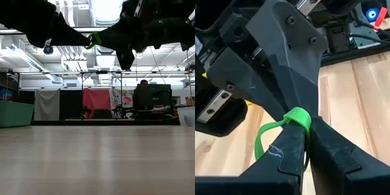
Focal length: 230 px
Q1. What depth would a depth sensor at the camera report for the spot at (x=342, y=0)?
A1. 0.18m.

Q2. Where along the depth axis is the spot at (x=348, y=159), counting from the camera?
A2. 0.07m.

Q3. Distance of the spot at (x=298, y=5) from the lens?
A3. 0.16m.

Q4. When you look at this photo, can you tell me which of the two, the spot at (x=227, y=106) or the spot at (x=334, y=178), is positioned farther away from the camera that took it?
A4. The spot at (x=227, y=106).

